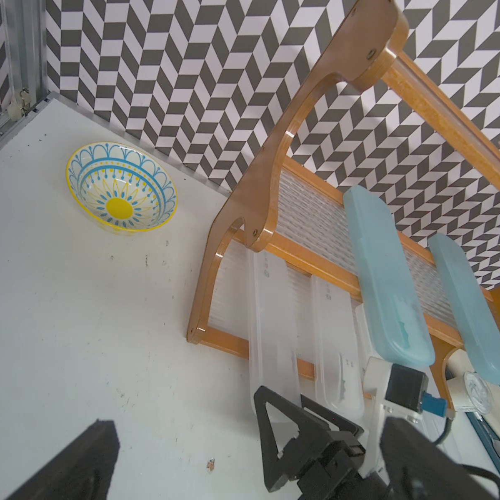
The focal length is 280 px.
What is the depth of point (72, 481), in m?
0.07
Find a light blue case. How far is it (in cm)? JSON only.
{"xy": [396, 321], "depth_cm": 27.1}
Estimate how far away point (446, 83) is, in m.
0.37
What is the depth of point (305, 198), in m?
0.33
